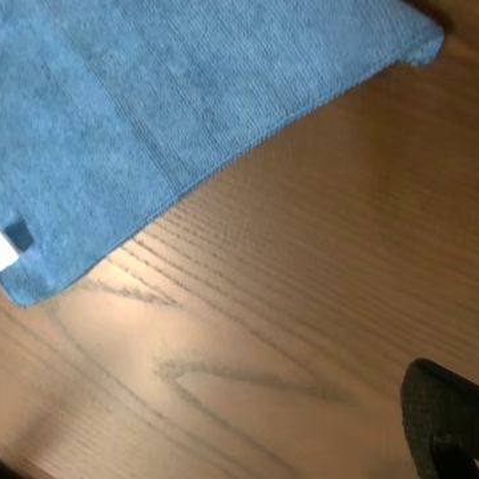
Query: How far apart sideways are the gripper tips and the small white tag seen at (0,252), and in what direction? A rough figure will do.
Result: 0.12 m left to line up with the small white tag seen at (0,252).
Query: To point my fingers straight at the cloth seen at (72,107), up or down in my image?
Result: Move up in the image.
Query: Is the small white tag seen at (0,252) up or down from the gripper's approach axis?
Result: In gripper coordinates, the vertical direction toward the small white tag seen at (0,252) is down.
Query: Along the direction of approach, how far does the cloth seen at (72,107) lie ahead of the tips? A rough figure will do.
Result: Still 0.18 m.
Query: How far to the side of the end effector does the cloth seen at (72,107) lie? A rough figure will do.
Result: It's 0.07 m left.
